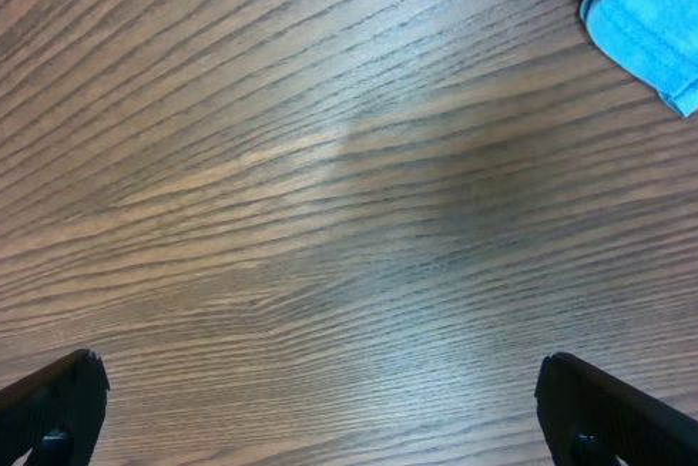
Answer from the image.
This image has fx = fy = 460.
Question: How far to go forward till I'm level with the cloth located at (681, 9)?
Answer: Something like 4.3 inches.

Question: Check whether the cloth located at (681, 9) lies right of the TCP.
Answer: Yes

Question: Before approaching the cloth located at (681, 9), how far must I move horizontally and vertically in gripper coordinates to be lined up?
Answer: Move the gripper 5.1 inches right and 2.7 inches up.

